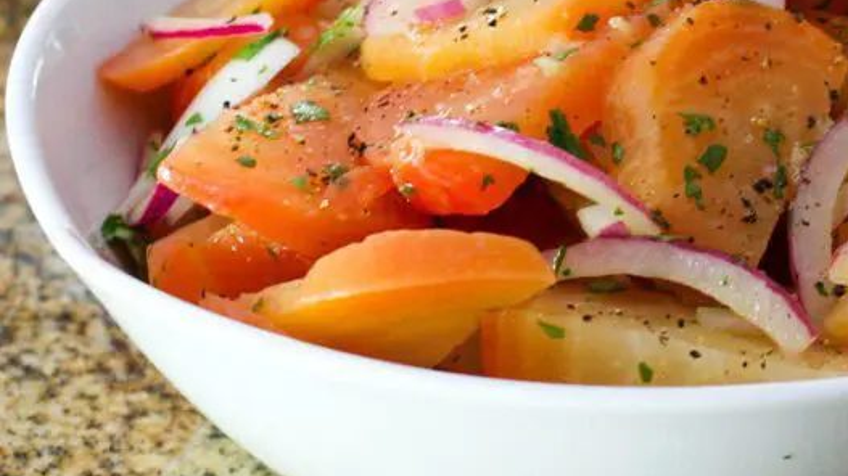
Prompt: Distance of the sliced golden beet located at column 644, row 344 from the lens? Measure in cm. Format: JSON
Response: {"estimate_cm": 35.6}

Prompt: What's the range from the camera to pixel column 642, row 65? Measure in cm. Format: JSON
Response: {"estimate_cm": 38.1}

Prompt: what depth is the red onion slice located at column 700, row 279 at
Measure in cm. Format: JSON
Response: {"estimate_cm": 36.6}

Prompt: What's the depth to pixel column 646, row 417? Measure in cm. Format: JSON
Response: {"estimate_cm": 33.1}

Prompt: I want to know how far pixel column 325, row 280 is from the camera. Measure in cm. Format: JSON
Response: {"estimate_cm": 35.4}

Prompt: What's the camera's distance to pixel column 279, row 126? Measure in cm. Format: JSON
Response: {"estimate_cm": 39.5}

